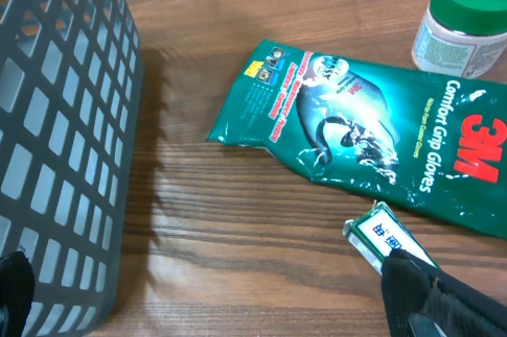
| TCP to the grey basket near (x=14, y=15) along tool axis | 0.112 m. |
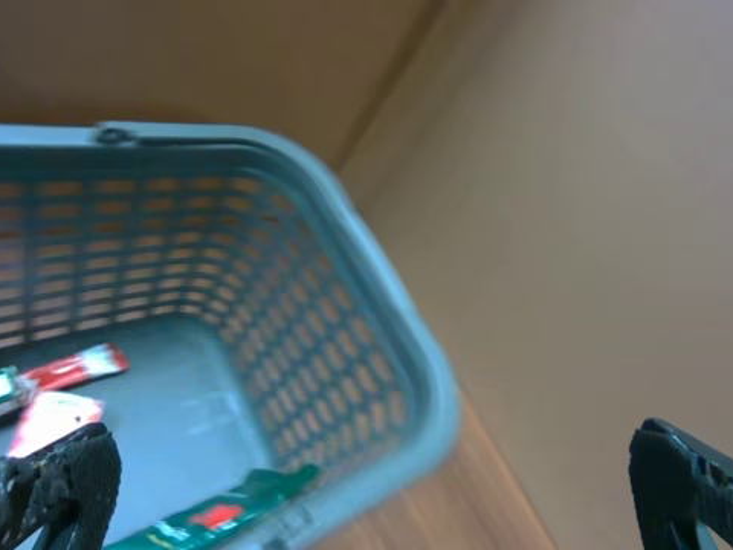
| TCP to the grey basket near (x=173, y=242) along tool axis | 0.345 m. |
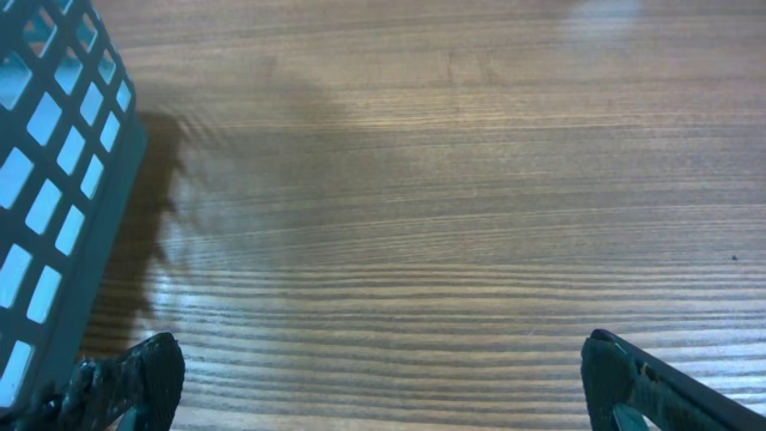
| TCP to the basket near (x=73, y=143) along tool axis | 0.134 m. |
